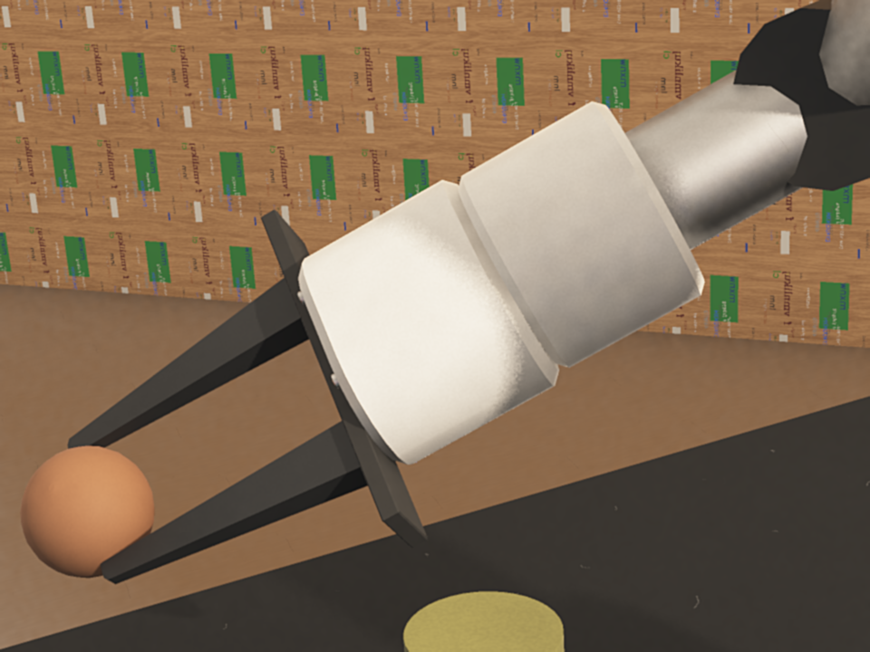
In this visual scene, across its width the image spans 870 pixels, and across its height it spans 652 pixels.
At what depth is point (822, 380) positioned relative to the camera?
2825 mm

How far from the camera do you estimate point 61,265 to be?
353.8 cm

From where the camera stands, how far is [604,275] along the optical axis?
47.6 centimetres

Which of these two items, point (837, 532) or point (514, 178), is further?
point (837, 532)

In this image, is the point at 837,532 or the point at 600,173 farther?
the point at 837,532

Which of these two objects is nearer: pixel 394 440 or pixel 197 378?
pixel 394 440

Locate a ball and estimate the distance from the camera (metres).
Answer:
(85, 509), 0.508 metres

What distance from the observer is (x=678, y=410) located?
2738 millimetres

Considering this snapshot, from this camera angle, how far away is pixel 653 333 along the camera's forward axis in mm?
3089

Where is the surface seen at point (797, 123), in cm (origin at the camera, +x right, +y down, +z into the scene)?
(10.7, -6.0, 47.9)

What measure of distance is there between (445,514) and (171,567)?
41.1 cm

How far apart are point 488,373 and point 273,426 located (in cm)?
231.2

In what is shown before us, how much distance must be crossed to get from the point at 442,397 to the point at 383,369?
1.9 cm

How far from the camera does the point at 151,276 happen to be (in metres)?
3.46

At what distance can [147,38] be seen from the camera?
3268mm

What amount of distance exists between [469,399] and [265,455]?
2204mm

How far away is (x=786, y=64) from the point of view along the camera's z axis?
0.48 m

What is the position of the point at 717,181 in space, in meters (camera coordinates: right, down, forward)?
(0.084, -0.043, 0.483)
